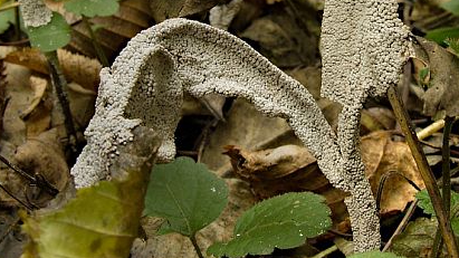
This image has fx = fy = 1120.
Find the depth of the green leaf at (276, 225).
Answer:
Estimated at 20.6 centimeters.
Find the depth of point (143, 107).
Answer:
Estimated at 19.3 centimeters.
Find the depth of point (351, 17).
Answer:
Estimated at 20.0 centimeters.
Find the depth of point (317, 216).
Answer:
Estimated at 20.6 centimeters.
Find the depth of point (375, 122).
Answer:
Estimated at 27.1 centimeters.
